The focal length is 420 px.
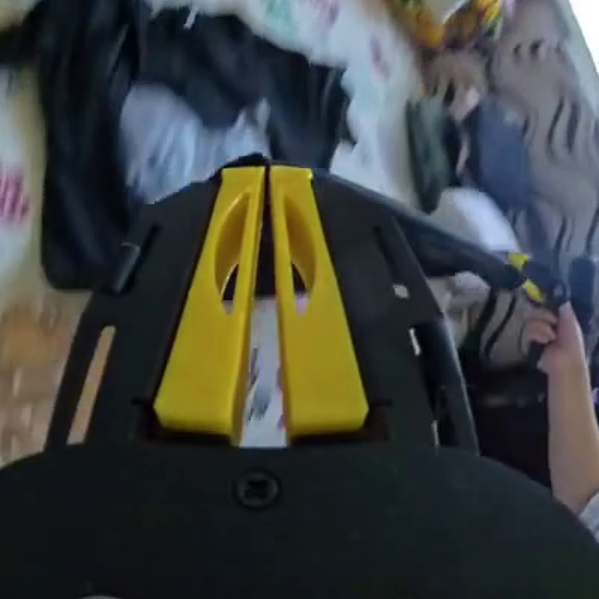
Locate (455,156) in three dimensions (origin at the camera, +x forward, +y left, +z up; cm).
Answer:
(122.3, -49.7, 41.9)

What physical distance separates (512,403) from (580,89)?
118.3 cm

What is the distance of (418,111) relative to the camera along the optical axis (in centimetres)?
125.1

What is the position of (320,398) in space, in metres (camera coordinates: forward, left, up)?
(0.073, -0.004, -0.017)

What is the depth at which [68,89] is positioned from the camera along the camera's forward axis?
0.392m

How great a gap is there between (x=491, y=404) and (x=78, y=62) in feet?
4.267

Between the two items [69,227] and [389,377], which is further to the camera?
[69,227]

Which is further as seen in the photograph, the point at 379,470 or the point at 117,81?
the point at 117,81

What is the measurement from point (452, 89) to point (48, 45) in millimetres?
1483

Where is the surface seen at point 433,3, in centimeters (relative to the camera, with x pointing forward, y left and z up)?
(119.0, -50.2, 99.6)

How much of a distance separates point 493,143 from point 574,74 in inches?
25.50

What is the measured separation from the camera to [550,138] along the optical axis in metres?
1.339

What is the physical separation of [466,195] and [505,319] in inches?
22.01

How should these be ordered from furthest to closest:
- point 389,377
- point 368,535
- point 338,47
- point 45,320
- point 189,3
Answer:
1. point 338,47
2. point 189,3
3. point 45,320
4. point 389,377
5. point 368,535

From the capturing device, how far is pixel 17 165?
0.379 metres

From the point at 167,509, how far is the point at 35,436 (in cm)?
44.8

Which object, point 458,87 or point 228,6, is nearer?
point 228,6

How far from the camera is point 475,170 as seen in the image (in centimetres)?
115.3

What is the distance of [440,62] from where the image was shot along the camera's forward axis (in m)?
1.462

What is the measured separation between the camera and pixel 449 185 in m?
1.237

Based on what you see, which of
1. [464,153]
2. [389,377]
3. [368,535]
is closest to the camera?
[368,535]

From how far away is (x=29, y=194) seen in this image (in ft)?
1.293

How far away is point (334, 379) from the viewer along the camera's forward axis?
0.248ft
